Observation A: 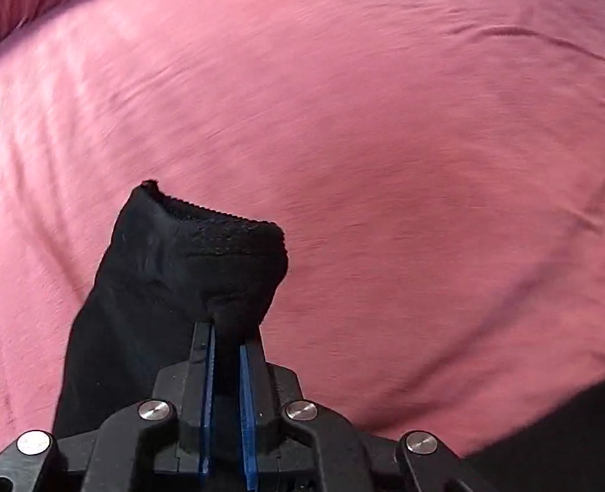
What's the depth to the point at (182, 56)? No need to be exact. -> It's about 37 centimetres away.
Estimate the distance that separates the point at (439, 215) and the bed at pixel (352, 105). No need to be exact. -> Close to 12 centimetres.
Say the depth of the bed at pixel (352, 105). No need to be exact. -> Estimated at 30 centimetres.
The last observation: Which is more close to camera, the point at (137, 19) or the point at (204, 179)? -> The point at (204, 179).
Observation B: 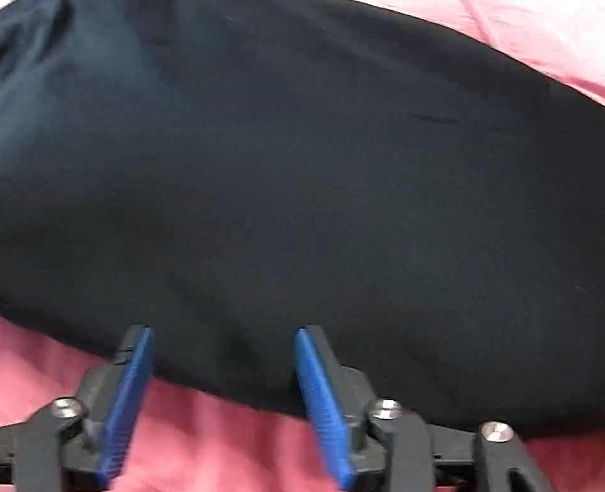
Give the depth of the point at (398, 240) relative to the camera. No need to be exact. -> I'd estimate 14 centimetres.
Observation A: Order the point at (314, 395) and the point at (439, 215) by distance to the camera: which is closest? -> The closer one is the point at (314, 395).
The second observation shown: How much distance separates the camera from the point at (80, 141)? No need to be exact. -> Somewhere near 14 centimetres.
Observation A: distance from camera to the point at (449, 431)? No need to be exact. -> Roughly 18 centimetres.
